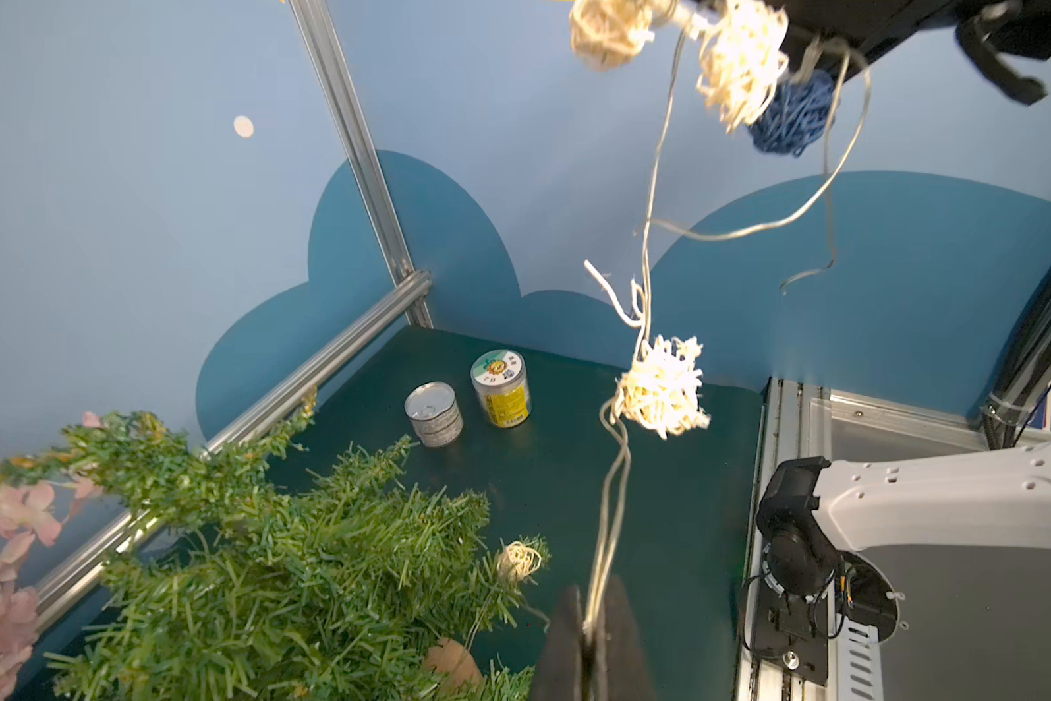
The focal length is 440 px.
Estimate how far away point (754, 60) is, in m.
0.137
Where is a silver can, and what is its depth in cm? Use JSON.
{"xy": [433, 411], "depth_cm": 65.5}
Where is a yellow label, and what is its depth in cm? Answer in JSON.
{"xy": [508, 405], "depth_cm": 67.0}
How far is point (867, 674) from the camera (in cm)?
43.0
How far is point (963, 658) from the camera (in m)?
0.439
